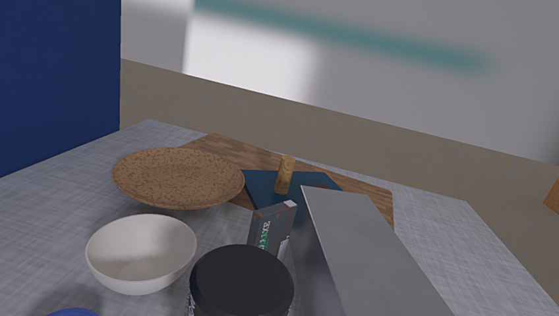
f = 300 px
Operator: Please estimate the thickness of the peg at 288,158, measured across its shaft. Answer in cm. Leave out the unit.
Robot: 2.5
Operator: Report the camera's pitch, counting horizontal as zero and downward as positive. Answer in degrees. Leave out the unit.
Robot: 22
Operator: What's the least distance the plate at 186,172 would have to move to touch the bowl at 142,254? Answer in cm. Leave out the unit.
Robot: 5.1
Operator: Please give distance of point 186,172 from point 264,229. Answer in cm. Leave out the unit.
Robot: 26.6
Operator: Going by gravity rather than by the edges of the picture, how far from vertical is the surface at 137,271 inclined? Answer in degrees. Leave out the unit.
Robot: 90
